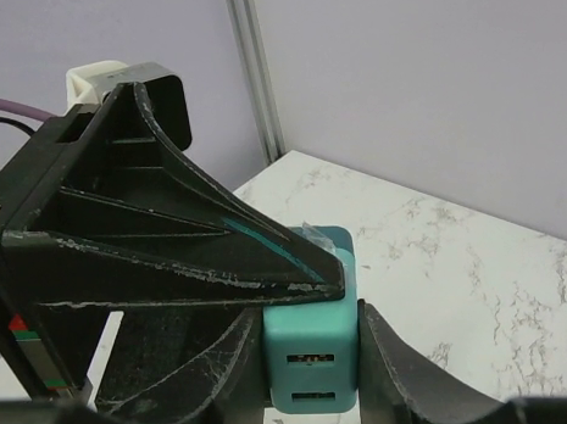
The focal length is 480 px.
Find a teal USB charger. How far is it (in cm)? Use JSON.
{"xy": [311, 339], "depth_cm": 12.2}
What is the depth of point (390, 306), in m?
0.559
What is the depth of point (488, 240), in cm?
61.7
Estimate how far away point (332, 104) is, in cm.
73.3
